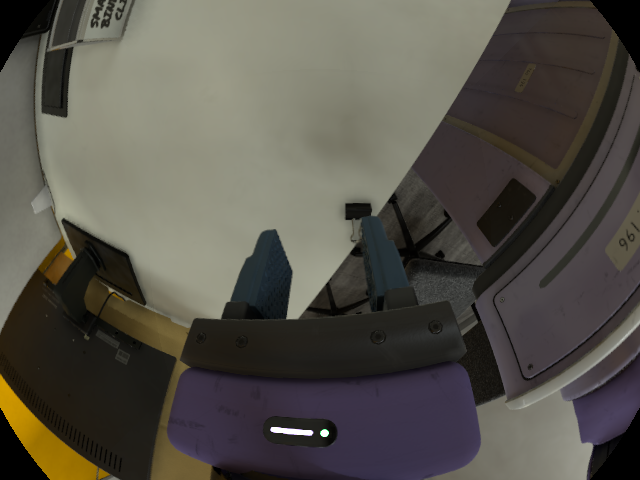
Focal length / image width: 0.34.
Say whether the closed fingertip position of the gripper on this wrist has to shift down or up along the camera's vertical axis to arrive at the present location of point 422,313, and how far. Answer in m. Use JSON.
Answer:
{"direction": "down", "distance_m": 0.018}

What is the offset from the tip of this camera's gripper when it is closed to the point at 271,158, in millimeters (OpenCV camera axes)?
(-46, -78, 52)

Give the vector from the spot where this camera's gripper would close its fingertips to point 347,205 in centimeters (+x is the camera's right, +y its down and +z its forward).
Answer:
(2.5, -3.8, 7.8)

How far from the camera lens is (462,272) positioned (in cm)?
67.3

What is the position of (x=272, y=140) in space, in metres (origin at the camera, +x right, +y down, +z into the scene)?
(-0.041, -0.086, 0.172)

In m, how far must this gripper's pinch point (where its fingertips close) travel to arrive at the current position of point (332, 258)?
0.132

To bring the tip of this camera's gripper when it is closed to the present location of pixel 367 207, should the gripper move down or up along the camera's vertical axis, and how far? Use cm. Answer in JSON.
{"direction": "up", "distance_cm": 3.6}

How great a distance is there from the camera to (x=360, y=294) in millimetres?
1528

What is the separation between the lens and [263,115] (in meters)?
0.158

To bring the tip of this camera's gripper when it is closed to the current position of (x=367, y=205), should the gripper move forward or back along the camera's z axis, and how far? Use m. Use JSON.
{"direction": "forward", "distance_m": 0.077}

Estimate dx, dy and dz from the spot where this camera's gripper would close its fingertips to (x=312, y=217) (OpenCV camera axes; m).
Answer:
(-0.010, -0.028, 0.093)

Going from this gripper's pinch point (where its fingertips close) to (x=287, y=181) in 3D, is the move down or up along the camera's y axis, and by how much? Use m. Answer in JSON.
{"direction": "up", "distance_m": 0.060}

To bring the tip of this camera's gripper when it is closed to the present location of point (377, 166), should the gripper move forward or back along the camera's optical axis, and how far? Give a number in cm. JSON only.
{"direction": "forward", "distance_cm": 5.4}

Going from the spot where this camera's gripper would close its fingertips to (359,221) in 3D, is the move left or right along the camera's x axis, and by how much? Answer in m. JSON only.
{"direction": "right", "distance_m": 0.040}

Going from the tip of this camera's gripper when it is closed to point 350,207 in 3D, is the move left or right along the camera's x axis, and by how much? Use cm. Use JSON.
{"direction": "right", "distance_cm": 2.7}

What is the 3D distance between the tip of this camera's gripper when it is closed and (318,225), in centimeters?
10.1

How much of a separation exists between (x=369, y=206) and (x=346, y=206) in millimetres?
23

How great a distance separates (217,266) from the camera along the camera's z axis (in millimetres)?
278
